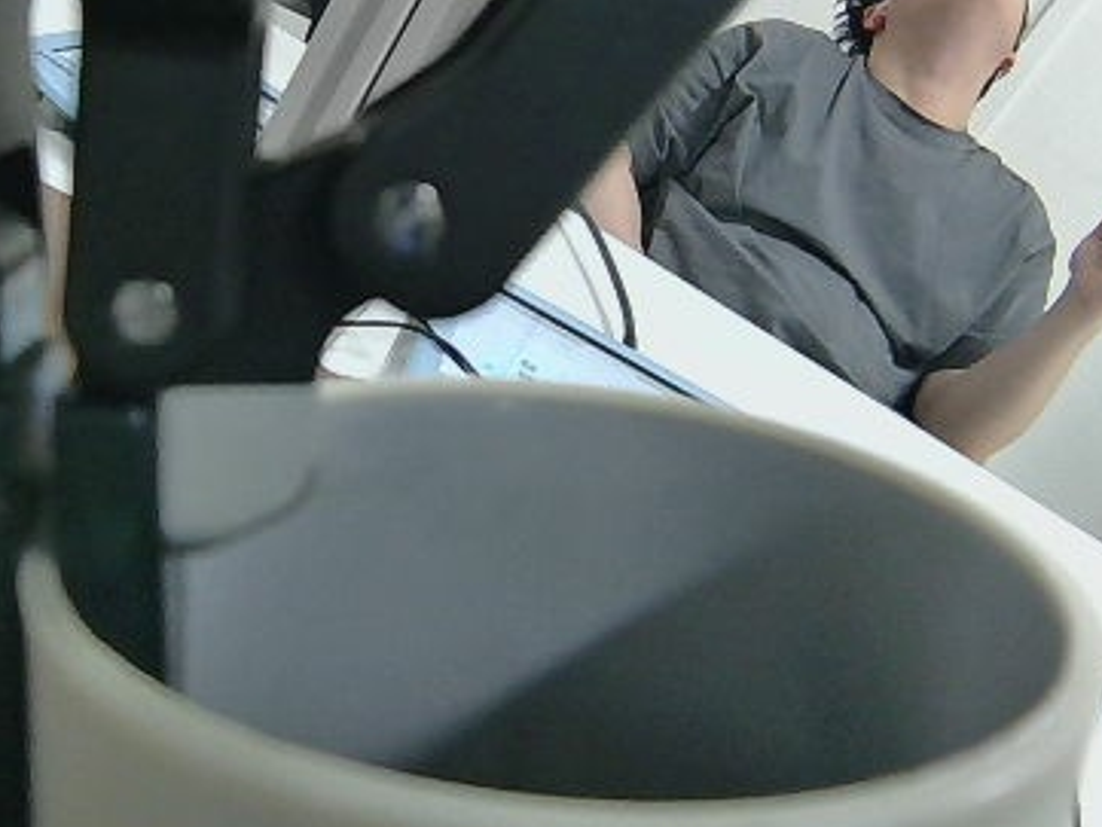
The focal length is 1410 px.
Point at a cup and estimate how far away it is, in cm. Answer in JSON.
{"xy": [587, 682], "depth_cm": 16.0}
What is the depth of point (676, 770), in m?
0.156
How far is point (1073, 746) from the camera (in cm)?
9.9
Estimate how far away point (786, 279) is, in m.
1.523
